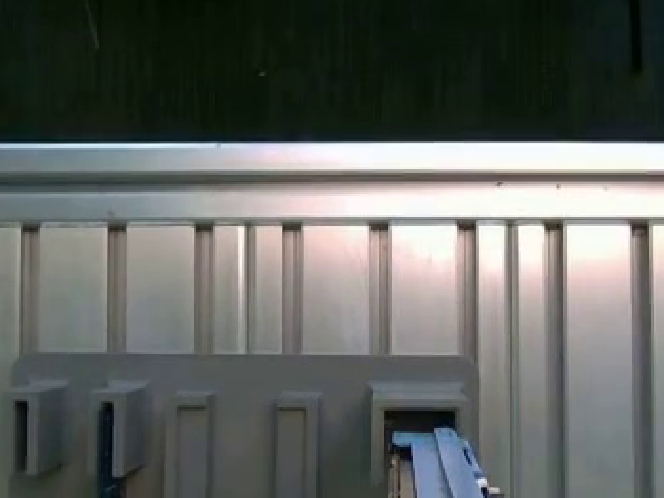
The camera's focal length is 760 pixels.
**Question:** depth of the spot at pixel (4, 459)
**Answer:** roughly 14 inches

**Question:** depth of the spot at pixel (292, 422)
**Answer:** roughly 13 inches

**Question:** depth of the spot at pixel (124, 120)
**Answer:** roughly 48 inches

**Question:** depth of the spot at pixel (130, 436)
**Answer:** roughly 13 inches

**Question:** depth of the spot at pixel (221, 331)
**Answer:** roughly 14 inches

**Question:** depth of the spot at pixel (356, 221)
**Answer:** roughly 14 inches

